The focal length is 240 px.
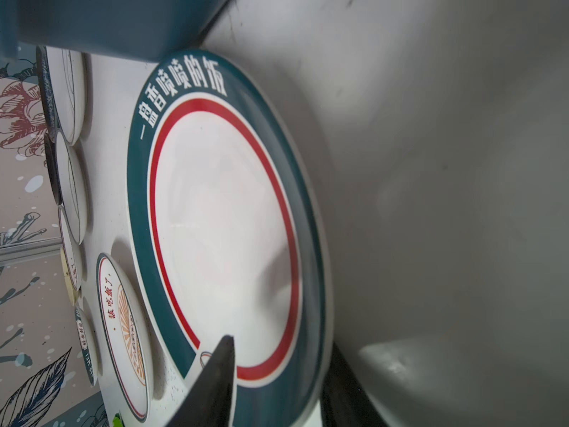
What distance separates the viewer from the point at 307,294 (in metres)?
0.083

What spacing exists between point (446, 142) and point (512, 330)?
4.3 cm

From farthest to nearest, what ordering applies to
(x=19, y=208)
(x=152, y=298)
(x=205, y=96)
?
1. (x=19, y=208)
2. (x=152, y=298)
3. (x=205, y=96)

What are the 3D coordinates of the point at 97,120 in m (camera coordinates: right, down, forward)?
(-0.220, -0.103, 0.273)

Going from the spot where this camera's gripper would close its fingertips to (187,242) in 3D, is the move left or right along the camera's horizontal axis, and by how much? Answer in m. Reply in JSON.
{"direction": "left", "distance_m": 0.054}

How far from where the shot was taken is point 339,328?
0.294 feet

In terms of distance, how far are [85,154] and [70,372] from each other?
0.678 m

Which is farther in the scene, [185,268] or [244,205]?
[185,268]

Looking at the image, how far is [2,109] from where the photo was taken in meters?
0.453

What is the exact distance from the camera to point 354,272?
0.270 feet

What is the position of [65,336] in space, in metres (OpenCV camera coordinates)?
(-0.658, 0.344, 0.699)

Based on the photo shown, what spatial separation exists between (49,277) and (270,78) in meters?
1.028

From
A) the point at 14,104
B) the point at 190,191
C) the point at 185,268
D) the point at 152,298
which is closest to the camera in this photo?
the point at 190,191

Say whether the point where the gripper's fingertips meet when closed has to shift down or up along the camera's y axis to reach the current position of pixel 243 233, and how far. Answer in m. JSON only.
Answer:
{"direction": "up", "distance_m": 0.041}

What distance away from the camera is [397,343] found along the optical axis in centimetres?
7.6

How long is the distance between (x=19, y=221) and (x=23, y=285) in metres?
0.191

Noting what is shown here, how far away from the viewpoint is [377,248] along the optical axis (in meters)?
0.075

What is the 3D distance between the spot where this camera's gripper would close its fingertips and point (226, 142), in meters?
0.080

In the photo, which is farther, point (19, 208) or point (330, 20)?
point (19, 208)

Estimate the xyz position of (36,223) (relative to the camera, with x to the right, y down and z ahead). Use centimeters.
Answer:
(-75.0, 2.9, 69.5)

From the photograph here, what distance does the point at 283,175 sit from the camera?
79 mm

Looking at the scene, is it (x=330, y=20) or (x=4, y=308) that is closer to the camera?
(x=330, y=20)

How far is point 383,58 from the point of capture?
2.49 inches

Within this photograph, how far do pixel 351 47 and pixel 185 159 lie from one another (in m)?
0.095

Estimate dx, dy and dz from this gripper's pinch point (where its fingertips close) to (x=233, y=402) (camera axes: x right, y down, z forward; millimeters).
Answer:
(-20, 37, 22)

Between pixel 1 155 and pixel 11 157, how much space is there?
0.014 m

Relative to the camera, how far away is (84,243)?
1.544 ft
